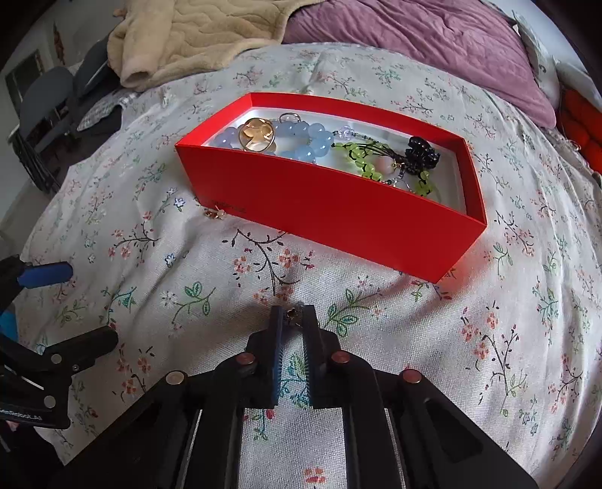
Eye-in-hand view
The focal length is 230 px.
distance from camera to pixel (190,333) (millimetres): 117
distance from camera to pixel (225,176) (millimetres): 129
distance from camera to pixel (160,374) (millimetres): 103
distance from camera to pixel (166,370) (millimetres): 104
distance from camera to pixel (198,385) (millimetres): 67
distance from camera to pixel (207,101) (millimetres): 269
